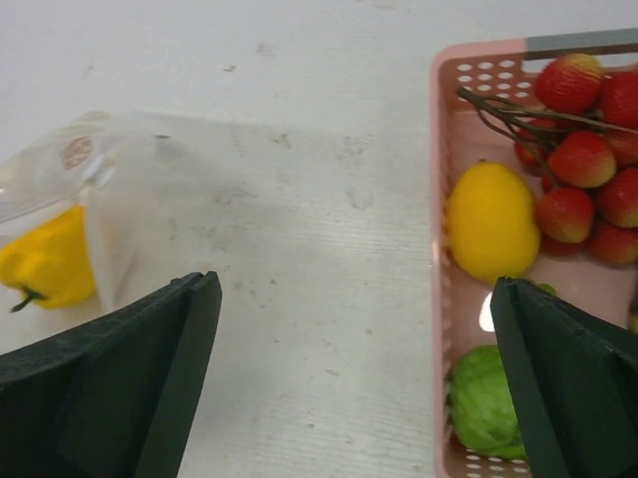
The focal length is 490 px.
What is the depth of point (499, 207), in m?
0.336
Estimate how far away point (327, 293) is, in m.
0.412
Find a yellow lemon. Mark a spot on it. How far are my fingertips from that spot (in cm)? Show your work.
Where the fingertips would meet: pixel (353, 282), depth ≈ 14.9 cm
Yellow lemon: pixel (494, 235), depth ≈ 33.4 cm
Ahead = object depth − fingertip depth = 33.4 − 14.9 = 18.5 cm
Right of the fingertips ≈ 9.3 cm
Down from the fingertips ≈ -1.0 cm
Distance = √(ahead² + right² + down²) = √(18.5² + 9.3² + (-1.0)²) = 20.7 cm
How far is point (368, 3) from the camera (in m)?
0.453
